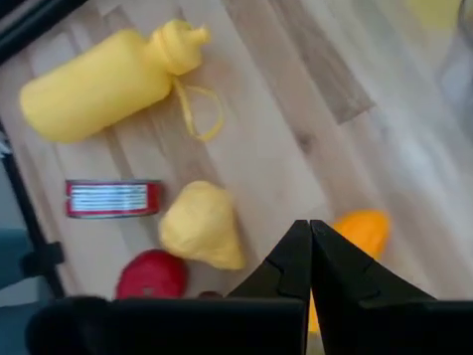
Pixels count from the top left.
To be in the horizontal centre of the wrist-camera image, the red fruit at <153, 278> would need to be nudged to the right.
camera-frame move from the yellow fruit at <197, 227> to the red fruit at <153, 278>: 2 inches left, 2 inches down and 1 inch forward
